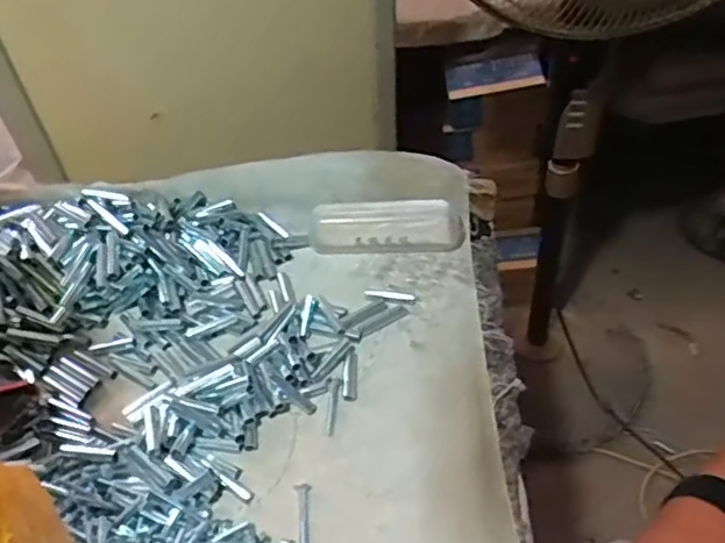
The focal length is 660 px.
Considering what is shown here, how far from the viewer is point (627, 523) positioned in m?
1.20

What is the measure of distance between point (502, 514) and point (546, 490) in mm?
819

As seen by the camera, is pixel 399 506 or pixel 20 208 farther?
pixel 20 208

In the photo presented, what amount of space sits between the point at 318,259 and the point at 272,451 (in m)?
0.20

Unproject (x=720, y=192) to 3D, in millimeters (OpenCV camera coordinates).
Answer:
(887, -195, 1679)

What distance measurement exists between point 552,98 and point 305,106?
1.845 ft

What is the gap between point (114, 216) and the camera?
62.4cm

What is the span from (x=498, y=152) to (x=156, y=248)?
95.0 centimetres

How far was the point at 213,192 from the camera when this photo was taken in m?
0.66

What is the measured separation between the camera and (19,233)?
619 millimetres

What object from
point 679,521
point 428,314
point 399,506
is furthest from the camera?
point 428,314

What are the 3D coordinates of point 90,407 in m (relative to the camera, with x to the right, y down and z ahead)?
(-0.232, 0.116, 0.554)

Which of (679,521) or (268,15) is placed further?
(268,15)

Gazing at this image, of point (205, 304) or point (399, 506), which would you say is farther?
point (205, 304)

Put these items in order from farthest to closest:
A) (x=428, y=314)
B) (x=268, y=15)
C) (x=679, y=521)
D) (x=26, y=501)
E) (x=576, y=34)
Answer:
(x=268, y=15) → (x=576, y=34) → (x=428, y=314) → (x=679, y=521) → (x=26, y=501)

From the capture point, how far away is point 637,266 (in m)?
1.56

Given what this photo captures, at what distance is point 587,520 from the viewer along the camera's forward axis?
3.938ft

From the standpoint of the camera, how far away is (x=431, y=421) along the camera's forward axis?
529mm

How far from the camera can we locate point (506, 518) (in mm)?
463

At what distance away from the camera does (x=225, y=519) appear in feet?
1.56

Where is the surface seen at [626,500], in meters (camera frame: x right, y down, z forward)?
(0.476, 0.414, 1.204)

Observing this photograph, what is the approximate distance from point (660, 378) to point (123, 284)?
3.583ft

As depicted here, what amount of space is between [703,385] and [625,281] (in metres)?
0.32
